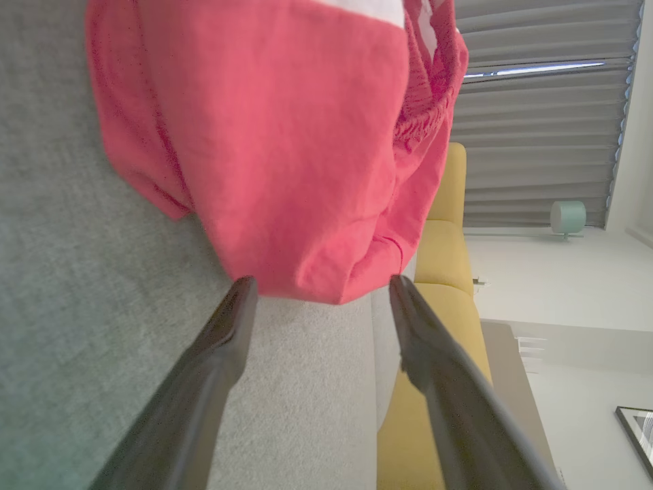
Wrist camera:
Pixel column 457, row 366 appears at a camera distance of 0.2 ft.
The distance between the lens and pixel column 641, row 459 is 4.3 ft.
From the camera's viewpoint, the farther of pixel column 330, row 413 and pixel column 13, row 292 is pixel column 330, row 413.
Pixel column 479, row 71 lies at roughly 10.4 ft from the camera.
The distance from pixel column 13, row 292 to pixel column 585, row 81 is 13.2 ft.
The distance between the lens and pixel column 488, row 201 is 11.6 ft.
